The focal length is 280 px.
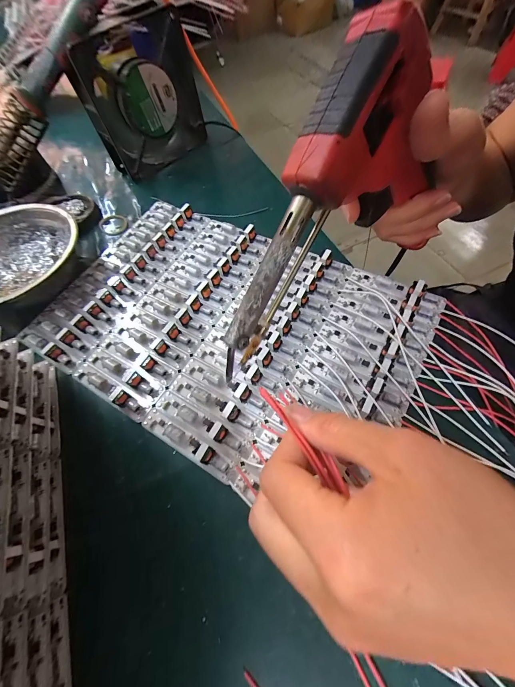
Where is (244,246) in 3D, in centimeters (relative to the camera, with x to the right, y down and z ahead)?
(-1.2, -8.9, 25.6)

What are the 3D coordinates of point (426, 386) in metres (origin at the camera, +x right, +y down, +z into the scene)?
(0.113, 0.029, 0.187)

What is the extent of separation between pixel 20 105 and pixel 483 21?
2.626 metres

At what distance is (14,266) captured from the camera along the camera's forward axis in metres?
0.280

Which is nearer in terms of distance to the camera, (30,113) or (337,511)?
(337,511)

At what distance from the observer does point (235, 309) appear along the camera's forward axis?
23.2 cm

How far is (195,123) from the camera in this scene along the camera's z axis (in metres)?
0.354

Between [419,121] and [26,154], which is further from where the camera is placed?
[26,154]

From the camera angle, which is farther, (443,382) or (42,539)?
(443,382)

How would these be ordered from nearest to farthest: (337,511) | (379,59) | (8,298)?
(337,511)
(379,59)
(8,298)

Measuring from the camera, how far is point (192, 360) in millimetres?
215

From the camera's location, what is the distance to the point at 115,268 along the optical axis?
266 millimetres

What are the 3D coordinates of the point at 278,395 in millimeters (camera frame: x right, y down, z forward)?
(15, 36, 194)

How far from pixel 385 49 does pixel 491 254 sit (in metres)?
0.479

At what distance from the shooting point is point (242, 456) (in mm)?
177

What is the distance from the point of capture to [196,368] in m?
0.210

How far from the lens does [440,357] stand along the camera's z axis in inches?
7.73

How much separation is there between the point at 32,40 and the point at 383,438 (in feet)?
2.620

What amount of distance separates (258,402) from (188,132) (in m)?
0.358

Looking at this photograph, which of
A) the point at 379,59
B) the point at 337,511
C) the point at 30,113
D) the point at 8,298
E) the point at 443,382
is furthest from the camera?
the point at 30,113

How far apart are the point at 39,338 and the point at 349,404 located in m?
0.253

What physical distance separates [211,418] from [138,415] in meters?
0.053

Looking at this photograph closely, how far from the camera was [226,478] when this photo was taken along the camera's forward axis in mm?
173
